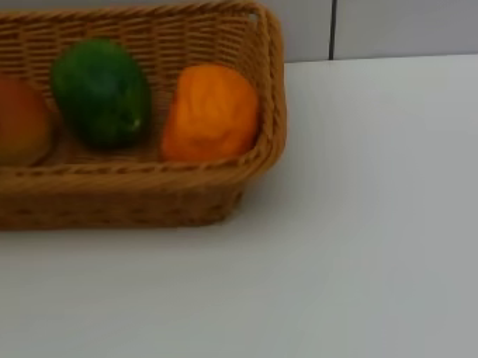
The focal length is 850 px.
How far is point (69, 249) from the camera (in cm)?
57.0
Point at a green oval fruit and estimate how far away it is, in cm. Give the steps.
Location: (100, 84)
Edge pixels: (80, 42), (125, 146)
Span in pixels = sqrt((125 - 80)**2 + (146 - 42)**2) = 113 px
Actual span ~ 8.0 cm
Distance from the camera = focal length * actual span / span in pixels = 850 * 8.0 / 113 = 60.2 cm
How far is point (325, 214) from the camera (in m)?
0.576
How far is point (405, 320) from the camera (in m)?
0.509
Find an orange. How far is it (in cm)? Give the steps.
Location: (212, 120)
Edge pixels: (169, 113), (257, 113)
Span in pixels = 257 - 169 = 88 px
Actual span ~ 5.9 cm
Distance from the camera = focal length * actual span / span in pixels = 850 * 5.9 / 88 = 57.0 cm
